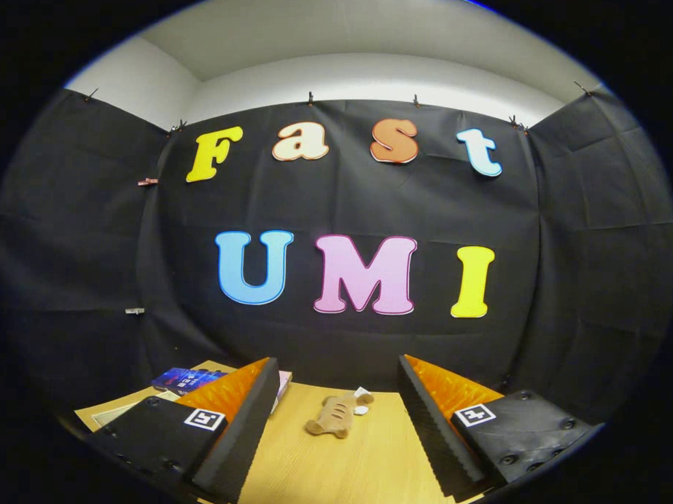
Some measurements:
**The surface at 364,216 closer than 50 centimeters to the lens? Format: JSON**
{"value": false}

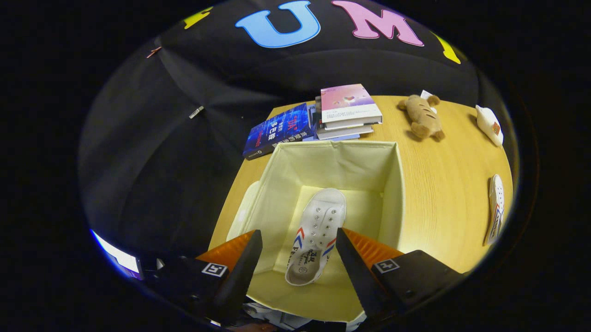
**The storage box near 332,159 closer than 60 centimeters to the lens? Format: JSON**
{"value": true}

